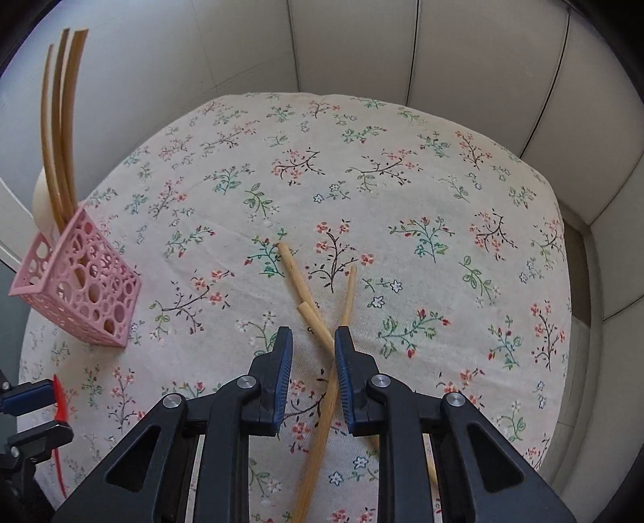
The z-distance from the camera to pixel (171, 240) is 8.2 inches.
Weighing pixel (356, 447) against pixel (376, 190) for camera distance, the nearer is pixel (356, 447).
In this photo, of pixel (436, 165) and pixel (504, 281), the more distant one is pixel (436, 165).
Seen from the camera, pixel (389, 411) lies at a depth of 2.5 inches.
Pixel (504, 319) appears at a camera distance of 5.9 inches.
